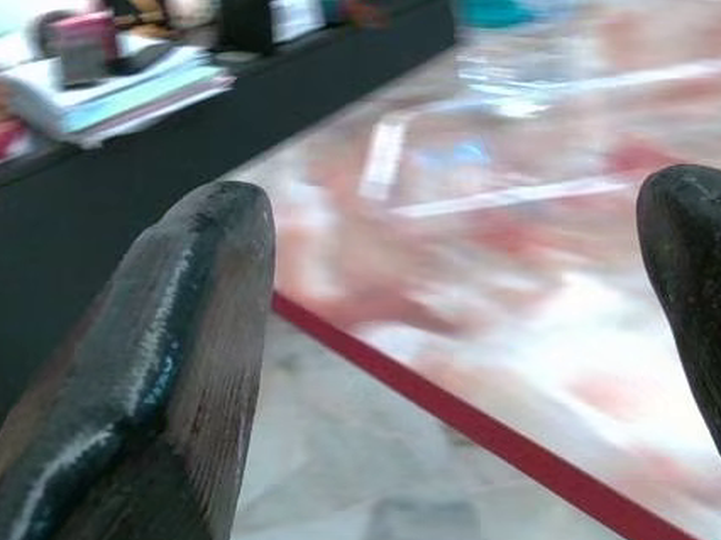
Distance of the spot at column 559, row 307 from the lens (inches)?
Roughly 9 in
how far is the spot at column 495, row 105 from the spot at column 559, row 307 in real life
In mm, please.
Roughly 164 mm
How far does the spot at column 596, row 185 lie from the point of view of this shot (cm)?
Roughly 28 cm
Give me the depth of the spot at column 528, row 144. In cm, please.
Roughly 32 cm
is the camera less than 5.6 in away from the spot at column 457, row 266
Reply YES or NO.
NO
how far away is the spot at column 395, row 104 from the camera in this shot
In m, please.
Roughly 0.40 m
